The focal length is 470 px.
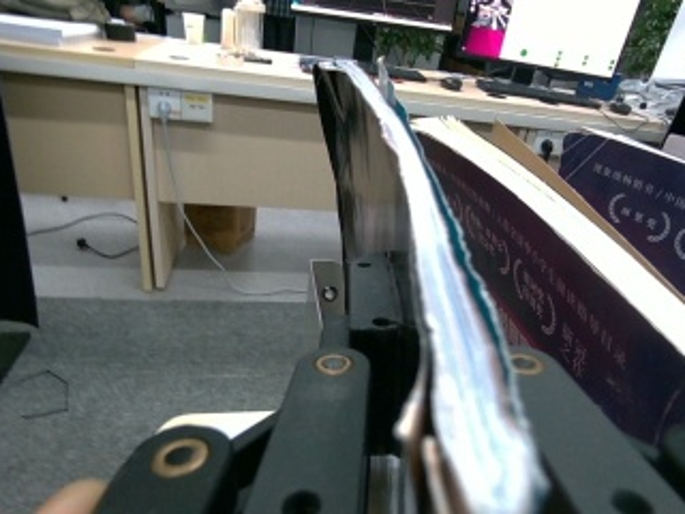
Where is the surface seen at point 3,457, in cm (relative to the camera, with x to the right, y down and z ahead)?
(-72.3, 42.8, 101.7)

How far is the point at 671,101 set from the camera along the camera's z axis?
1640mm

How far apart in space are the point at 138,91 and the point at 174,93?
93mm

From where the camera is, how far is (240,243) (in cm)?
190.9

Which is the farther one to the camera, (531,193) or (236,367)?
(236,367)

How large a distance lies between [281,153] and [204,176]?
246 mm

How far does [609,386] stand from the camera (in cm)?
8.3

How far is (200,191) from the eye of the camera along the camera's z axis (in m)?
1.453

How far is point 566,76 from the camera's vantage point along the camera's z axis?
67.26 inches

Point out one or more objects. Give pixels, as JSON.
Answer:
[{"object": "thin magazine", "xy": [392, 215]}]

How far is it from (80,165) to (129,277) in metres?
0.438

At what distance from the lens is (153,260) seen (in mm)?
1550

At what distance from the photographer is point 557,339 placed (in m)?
0.102

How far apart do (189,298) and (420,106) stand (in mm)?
973

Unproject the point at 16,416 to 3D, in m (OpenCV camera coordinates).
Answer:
(-0.758, 0.371, 1.106)

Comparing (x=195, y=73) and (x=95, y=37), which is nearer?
(x=195, y=73)

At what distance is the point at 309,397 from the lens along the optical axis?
0.224ft

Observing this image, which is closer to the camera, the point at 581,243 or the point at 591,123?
the point at 581,243
